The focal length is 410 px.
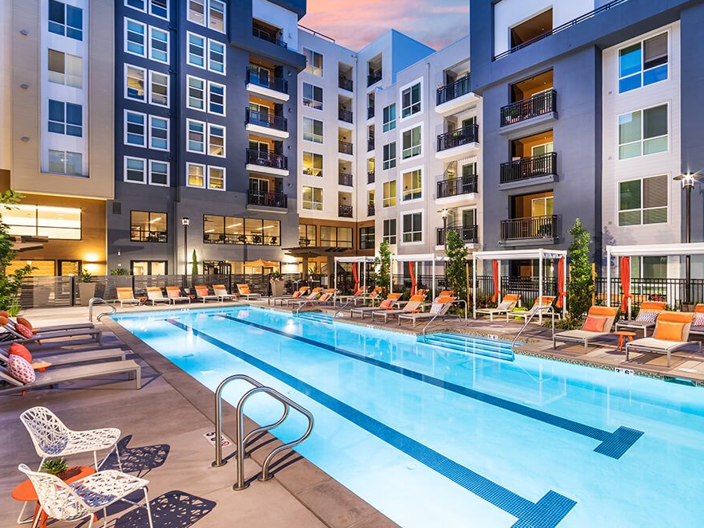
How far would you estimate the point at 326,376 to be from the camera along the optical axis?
9.02m

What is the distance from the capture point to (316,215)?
33.5 m

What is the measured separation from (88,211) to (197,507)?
25.4 metres

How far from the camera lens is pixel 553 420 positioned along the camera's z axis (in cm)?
634

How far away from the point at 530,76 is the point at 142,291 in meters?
23.0

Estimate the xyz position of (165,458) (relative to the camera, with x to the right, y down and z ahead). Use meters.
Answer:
(-1.93, 2.01, 4.34)

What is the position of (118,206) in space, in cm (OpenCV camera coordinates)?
(-1369, -339, 2425)

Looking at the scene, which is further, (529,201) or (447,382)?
(529,201)

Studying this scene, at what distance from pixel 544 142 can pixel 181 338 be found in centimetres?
1844

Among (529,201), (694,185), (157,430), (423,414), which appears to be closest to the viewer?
(157,430)

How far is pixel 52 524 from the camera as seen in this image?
10.9 ft

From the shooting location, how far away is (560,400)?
23.6ft

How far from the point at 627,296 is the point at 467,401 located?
805cm

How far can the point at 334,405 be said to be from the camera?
7.22 metres

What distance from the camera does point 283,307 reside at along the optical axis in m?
20.2

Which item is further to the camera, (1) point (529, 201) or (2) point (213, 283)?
(2) point (213, 283)

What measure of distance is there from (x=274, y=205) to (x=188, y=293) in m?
9.15

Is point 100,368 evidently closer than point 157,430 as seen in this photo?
No

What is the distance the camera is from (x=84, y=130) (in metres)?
23.6

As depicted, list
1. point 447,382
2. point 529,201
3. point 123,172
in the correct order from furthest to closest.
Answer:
point 123,172 > point 529,201 > point 447,382

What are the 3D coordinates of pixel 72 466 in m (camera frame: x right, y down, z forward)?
(-2.79, 2.02, 4.22)

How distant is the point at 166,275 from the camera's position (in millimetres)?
24436

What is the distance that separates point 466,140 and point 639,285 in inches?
447
